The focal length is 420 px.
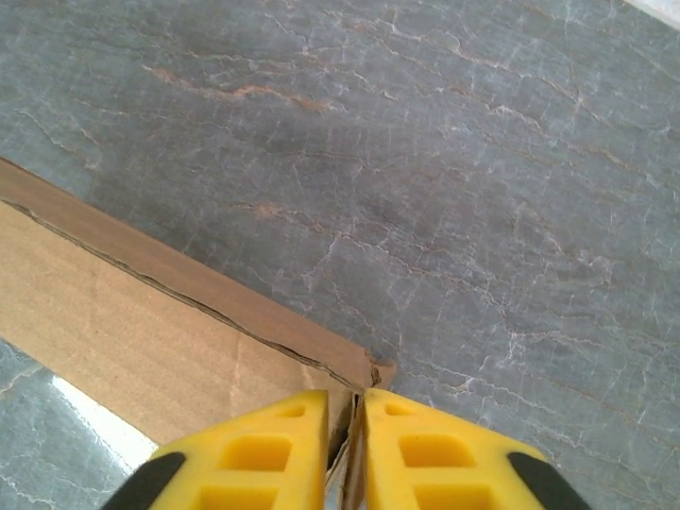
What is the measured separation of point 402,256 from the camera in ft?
1.023

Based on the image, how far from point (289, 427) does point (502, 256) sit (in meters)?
0.268

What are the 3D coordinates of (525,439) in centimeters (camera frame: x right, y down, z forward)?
(12.1, 12.5, 27.4)

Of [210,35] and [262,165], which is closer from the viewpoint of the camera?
[262,165]

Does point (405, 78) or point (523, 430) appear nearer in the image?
point (523, 430)

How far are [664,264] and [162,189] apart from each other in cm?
38.8

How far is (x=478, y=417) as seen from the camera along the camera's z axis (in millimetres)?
280

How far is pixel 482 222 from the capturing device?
31.4cm

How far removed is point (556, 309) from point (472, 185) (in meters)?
0.110

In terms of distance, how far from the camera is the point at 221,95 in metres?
0.359

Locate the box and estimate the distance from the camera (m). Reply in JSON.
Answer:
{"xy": [139, 320], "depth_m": 0.120}

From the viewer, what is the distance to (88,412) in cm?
29.8

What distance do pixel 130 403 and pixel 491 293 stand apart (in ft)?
0.802

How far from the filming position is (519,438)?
10.82 inches

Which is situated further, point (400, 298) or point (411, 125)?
point (411, 125)

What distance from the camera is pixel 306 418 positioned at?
7.6 centimetres

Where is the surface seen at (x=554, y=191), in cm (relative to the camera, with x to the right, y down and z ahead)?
(16.1, -4.6, 31.7)

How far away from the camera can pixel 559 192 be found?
1.038ft
